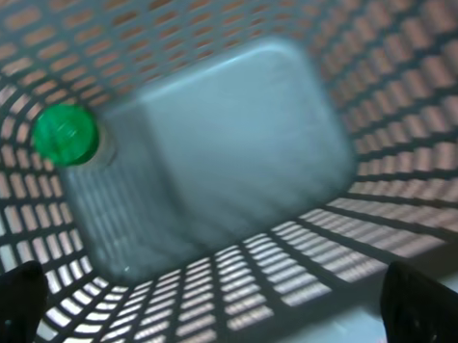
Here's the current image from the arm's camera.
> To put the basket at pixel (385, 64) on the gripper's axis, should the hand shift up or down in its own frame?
up
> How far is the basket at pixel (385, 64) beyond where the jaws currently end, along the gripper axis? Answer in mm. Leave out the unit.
231
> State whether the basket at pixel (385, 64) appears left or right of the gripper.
right
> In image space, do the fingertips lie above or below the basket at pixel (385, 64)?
below
